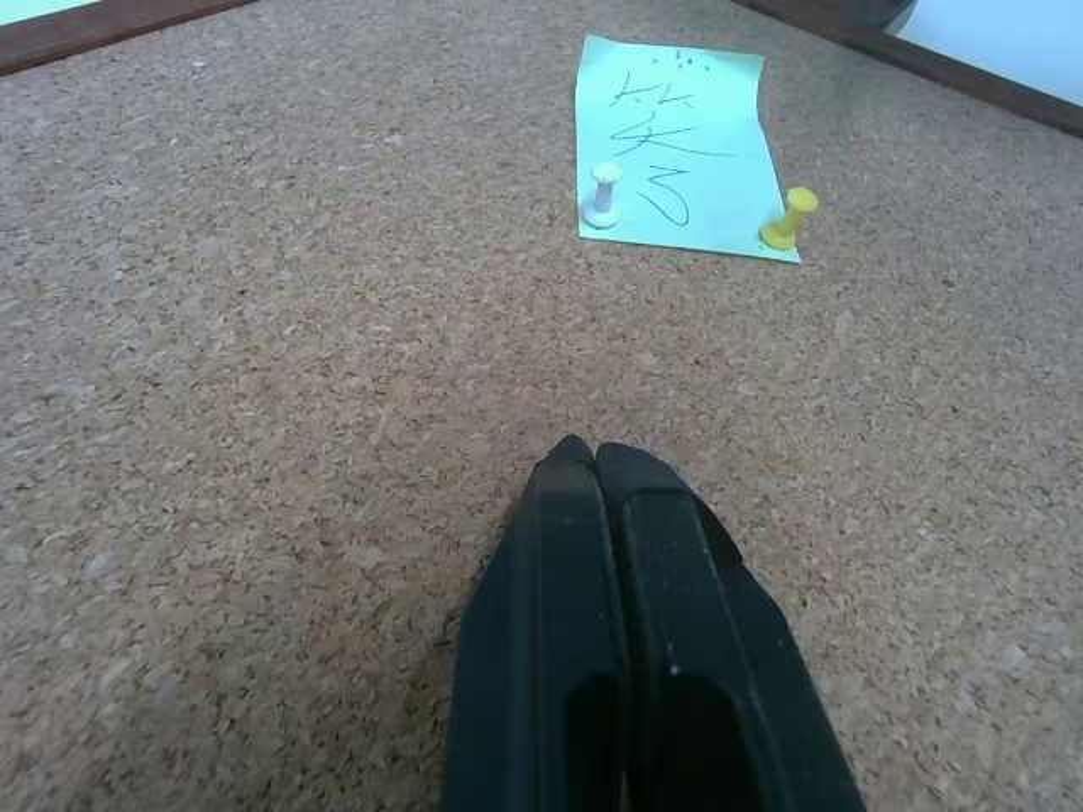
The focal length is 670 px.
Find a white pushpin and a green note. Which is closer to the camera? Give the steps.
White pushpin: at (599, 212), depth ~ 14.7 cm
Green note: at (667, 114), depth ~ 18.2 cm
Comparison: 14.7 < 18.2
Closer to the camera: white pushpin
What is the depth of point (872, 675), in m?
0.093
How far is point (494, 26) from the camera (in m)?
0.202
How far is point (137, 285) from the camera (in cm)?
12.0
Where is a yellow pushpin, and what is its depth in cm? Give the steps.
Position in the image: (780, 235)
Edges: (771, 247), (810, 189)
Apparent size = sqrt((810 - 771)**2 + (247 - 189)**2) = 70 px
Real size ~ 1.5 cm
Distance from the camera = focal length * real size / apparent size = 670 * 1.5 / 70 = 14.4 cm
